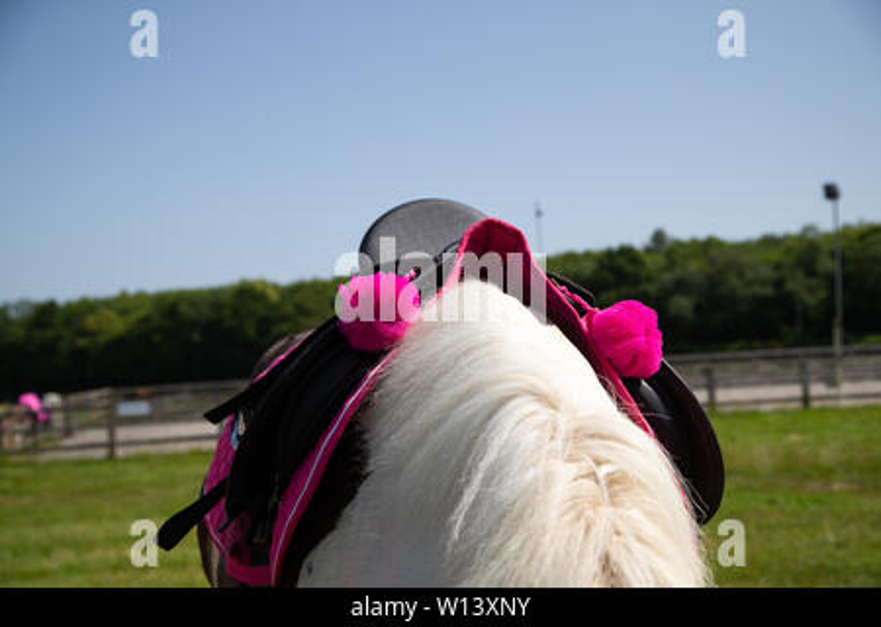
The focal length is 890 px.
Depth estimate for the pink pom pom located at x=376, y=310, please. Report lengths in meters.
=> Roughly 0.753 m.
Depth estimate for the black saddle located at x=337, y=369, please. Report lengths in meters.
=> Roughly 0.805 m.
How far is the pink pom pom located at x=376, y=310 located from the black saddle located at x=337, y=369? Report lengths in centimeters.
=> approx 8.4 cm
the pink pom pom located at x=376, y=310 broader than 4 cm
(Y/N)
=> Y
